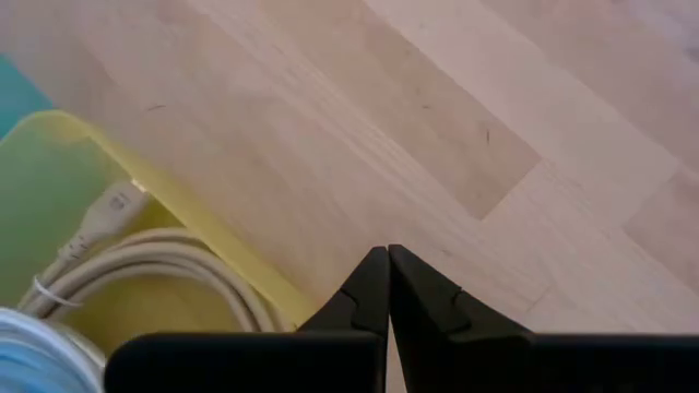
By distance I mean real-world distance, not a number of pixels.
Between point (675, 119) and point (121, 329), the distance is 12 inches.
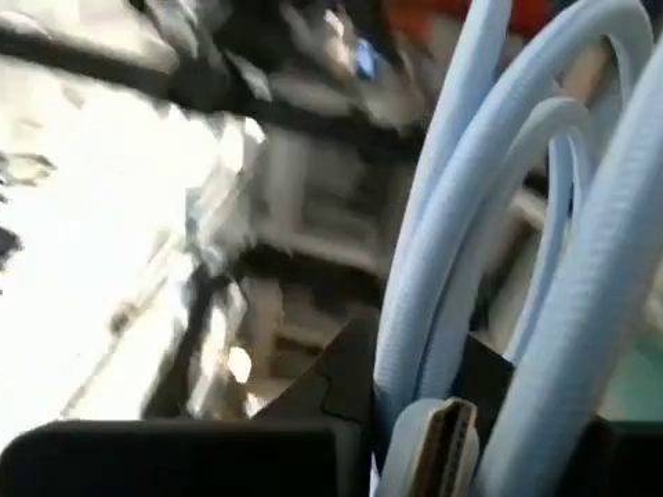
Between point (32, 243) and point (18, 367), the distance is 23 inches.
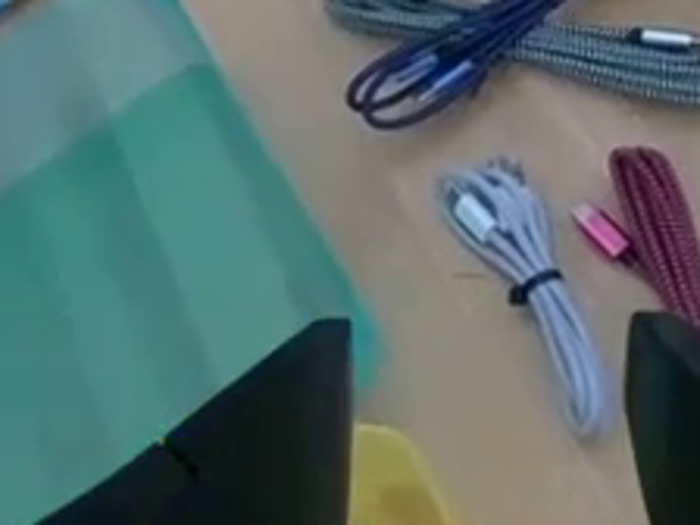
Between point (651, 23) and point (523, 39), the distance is 2 inches.
